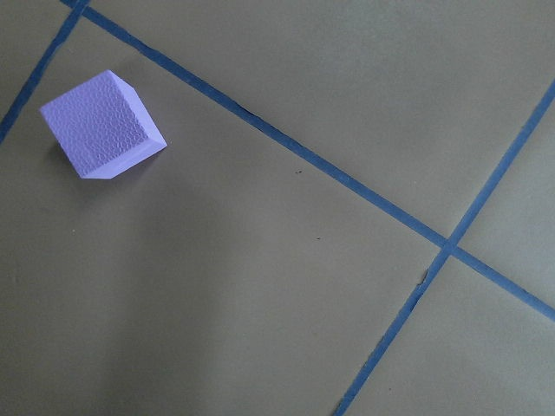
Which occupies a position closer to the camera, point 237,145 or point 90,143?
point 90,143

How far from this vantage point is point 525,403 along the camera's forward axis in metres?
0.394

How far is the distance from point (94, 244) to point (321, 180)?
0.708 ft

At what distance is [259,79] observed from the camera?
361mm

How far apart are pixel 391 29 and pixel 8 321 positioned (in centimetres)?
44.0

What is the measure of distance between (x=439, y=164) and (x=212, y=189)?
211 millimetres

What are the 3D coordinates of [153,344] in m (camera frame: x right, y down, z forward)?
(-0.117, 0.129, 0.374)

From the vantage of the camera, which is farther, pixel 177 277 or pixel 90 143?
pixel 177 277

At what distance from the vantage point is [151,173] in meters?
0.363

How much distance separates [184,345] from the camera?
37.5cm

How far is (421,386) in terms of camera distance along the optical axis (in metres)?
0.388

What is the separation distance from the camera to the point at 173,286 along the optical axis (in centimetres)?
37.1

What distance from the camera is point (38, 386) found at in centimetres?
37.2

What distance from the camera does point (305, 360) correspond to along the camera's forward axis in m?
0.381

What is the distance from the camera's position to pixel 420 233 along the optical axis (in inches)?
14.85

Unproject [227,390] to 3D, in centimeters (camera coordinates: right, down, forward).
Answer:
(-4.8, 17.4, 38.0)

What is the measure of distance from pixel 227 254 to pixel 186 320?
0.073 meters

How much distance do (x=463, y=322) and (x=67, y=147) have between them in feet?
1.248

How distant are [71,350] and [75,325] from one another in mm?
24

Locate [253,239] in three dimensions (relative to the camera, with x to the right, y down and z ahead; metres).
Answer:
(-0.023, 0.031, 0.371)
